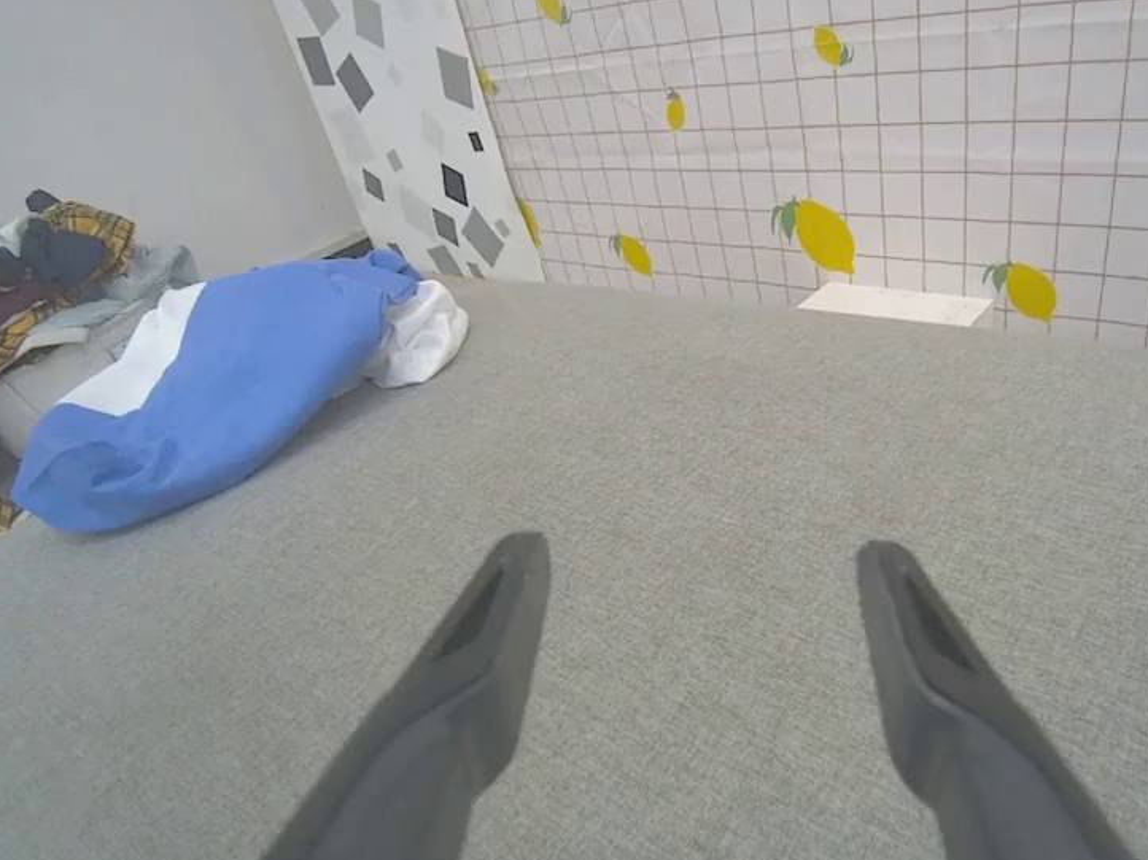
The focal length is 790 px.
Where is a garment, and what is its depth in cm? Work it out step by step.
Pixel: (253, 340)
Edges: (54, 526), (344, 259)
Apparent size = sqrt((344 - 54)^2 + (526 - 259)^2) = 394 px
Physical size: about 21.6 cm
Distance = focal length * physical size / apparent size = 790 * 21.6 / 394 = 43.3 cm
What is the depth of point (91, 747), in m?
0.283
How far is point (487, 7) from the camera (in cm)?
110.9
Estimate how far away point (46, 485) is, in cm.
39.8
